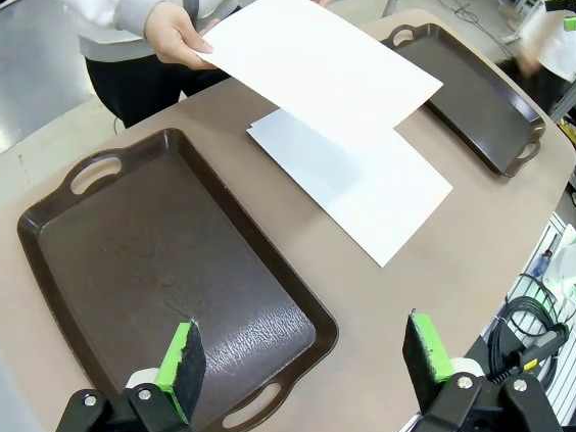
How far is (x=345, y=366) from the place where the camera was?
446mm

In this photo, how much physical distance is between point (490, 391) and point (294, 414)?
37.7 cm

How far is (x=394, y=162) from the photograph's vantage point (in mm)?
603

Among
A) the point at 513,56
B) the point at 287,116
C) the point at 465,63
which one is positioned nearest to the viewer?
the point at 287,116

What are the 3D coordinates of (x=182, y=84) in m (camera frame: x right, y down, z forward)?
(-0.239, -0.297, 0.776)

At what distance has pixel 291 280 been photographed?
464 mm

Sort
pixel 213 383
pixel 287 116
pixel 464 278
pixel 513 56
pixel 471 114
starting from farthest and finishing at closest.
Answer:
pixel 513 56, pixel 471 114, pixel 287 116, pixel 464 278, pixel 213 383

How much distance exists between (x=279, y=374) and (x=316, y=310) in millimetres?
92

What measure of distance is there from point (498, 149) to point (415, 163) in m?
0.225

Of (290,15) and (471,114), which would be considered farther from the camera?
(471,114)

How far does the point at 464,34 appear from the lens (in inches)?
97.51

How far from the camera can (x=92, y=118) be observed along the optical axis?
155.3cm

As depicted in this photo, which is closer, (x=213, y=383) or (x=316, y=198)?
(x=213, y=383)

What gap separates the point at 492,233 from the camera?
1.897 ft

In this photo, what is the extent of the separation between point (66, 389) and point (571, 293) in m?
1.010

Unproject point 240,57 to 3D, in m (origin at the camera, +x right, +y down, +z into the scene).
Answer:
(-0.063, -0.208, 0.453)

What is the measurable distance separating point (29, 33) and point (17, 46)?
0.131 metres

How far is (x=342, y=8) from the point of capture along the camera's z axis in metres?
2.264

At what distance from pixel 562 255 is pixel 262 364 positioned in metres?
0.781

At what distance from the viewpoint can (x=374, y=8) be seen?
2.348 meters

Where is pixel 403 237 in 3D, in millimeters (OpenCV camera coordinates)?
(176, 33, 543)

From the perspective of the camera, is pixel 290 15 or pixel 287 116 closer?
pixel 290 15

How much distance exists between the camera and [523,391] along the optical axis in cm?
8.2
